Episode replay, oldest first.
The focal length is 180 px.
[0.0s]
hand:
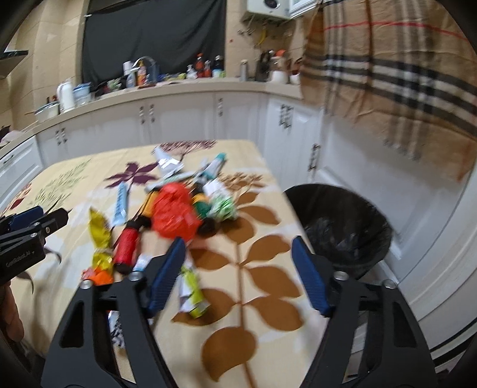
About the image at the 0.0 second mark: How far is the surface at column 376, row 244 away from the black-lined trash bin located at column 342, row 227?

About 124 mm apart.

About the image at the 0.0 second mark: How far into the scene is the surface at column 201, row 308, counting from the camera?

Maybe 121 mm.

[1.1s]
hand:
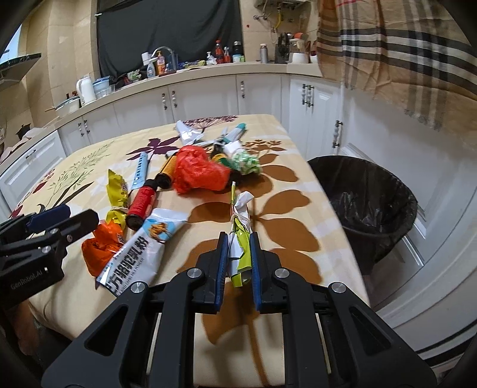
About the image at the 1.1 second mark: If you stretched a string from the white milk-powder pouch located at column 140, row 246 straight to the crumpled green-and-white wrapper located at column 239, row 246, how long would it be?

Just about 82 mm.

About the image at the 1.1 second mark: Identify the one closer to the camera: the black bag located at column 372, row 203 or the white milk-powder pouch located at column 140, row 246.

The white milk-powder pouch is the nearer one.

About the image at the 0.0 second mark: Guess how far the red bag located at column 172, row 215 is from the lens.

Depth: 174 mm.

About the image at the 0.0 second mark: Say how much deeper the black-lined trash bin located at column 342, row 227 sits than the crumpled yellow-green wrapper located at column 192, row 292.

Close to 302 mm.

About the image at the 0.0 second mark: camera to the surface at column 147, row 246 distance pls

I'd estimate 187 mm.

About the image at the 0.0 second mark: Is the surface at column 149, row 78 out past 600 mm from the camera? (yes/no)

yes

